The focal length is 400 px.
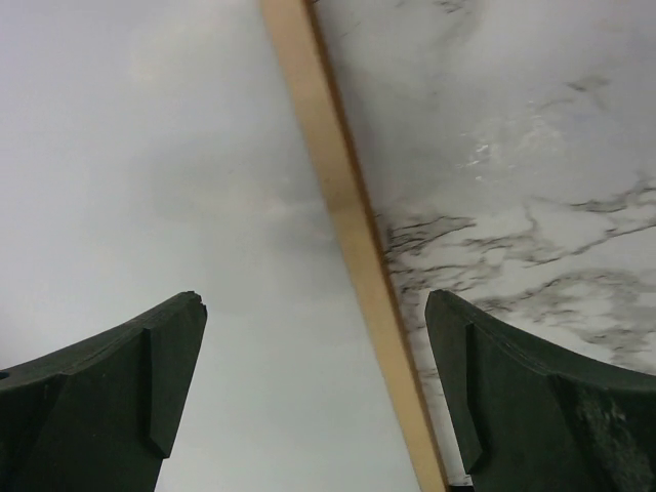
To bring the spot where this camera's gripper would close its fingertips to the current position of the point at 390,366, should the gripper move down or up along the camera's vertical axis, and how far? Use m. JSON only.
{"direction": "down", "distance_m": 0.045}

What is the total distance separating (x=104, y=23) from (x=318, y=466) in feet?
0.98

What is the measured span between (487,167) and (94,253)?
0.694 feet

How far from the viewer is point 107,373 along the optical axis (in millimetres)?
85

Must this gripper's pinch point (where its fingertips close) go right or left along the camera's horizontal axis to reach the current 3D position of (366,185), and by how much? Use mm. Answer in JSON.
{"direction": "right", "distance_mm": 22}

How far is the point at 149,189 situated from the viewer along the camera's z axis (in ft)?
0.66

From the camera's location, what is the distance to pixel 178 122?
7.09 inches

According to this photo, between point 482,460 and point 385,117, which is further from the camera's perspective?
point 385,117

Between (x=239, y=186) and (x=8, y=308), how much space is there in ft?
0.64

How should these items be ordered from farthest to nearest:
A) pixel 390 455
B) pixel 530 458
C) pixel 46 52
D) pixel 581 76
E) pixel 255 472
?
pixel 255 472
pixel 390 455
pixel 46 52
pixel 581 76
pixel 530 458

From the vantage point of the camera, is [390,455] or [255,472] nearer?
[390,455]

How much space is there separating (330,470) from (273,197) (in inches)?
8.62

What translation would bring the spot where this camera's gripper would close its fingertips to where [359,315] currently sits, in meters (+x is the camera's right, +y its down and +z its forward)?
(0.022, 0.017, 0.070)

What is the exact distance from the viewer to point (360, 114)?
6.57 inches

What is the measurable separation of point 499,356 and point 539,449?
2.0 centimetres

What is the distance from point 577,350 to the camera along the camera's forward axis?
20.9 cm

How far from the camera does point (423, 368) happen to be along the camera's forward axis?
0.23 metres

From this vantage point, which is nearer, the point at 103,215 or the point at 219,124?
the point at 219,124

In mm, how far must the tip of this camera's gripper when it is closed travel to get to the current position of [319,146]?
64

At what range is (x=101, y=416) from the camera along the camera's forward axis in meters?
0.08

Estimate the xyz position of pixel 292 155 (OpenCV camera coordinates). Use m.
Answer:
(-0.017, -0.042, 0.180)

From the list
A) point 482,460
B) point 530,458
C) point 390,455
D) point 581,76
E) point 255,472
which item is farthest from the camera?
point 255,472

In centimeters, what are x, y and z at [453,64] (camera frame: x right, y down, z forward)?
(4.7, -7.0, 15.2)

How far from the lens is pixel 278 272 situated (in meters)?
0.21

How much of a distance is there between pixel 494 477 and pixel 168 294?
7.68 inches

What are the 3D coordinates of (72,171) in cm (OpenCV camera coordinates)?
(-13.1, -3.9, 20.2)

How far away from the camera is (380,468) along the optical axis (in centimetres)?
28.7
